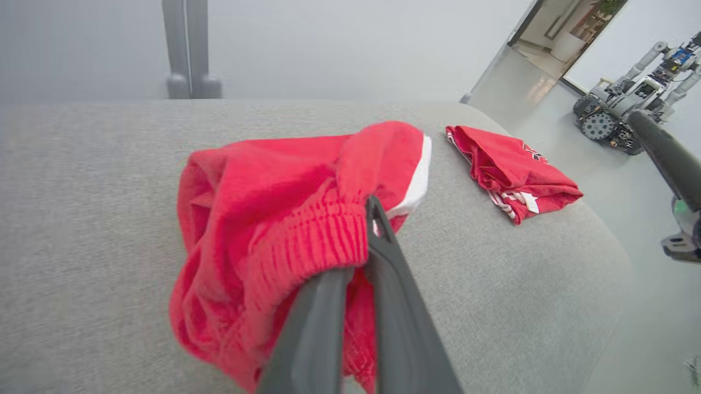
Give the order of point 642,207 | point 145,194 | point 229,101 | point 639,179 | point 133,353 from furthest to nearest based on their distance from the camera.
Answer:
point 639,179 → point 642,207 → point 229,101 → point 145,194 → point 133,353

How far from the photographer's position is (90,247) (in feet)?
0.599

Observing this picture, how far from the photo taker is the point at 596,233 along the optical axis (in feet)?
1.492

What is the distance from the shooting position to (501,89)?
2.097 meters

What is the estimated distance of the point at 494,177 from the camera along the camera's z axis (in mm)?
381

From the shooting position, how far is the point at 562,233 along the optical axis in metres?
0.406

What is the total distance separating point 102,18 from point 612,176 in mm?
2525

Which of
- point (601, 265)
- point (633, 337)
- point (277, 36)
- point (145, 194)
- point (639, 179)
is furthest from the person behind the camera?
point (639, 179)

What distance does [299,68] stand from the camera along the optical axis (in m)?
0.680

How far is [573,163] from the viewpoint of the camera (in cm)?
164.0

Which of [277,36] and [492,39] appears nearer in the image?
[277,36]

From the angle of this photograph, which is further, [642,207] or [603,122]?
[603,122]

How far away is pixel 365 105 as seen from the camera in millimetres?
471

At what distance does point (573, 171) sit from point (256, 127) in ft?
6.270

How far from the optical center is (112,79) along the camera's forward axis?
50.5 cm

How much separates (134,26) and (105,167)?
402mm

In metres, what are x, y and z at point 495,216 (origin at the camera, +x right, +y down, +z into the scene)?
(0.201, 0.039, 0.365)

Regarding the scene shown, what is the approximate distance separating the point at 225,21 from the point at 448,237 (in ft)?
1.899

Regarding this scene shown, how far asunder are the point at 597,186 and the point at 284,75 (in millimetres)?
1889

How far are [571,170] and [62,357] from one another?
6.813 feet

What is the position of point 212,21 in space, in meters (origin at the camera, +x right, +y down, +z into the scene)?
(-0.271, -0.331, 0.516)

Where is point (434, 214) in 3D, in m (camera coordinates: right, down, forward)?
(0.101, 0.032, 0.320)

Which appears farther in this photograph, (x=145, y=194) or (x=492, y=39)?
(x=492, y=39)
